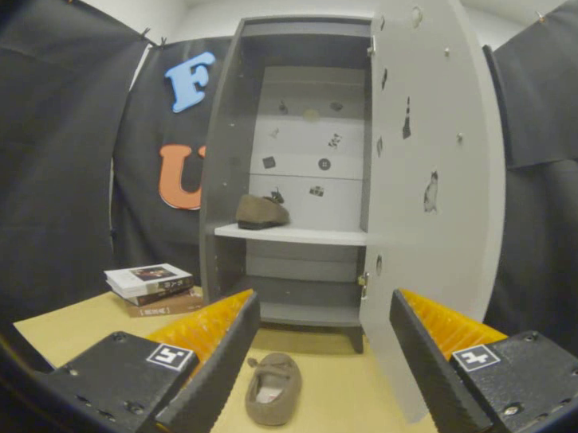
- depth of the shoe cabinet at pixel (x=292, y=167)
[mm]
- approx. 772 mm
- Could you estimate how far the point at (x=254, y=300) is from the camera (mm)?
- approx. 147 mm
- Length of the straight line joining the shoe cabinet at pixel (x=292, y=167) and the point at (x=254, y=300) (mm)?
- approx. 665 mm
- Could you tell me how far apart the point at (x=308, y=356) and the point at (x=278, y=61) really are (mm)?
- approx. 986 mm
- Now find how far the point at (x=264, y=260) is from the point at (x=143, y=335). [mm]
- approx. 462 mm
- Give the depth of the point at (x=143, y=335) relative to the camera. [mm]
- approx. 551 mm
- depth of the point at (x=308, y=356)
[mm]
- approx. 545 mm
- What's the camera's distance to the point at (x=278, y=61) (mm)?
- approx. 718 mm
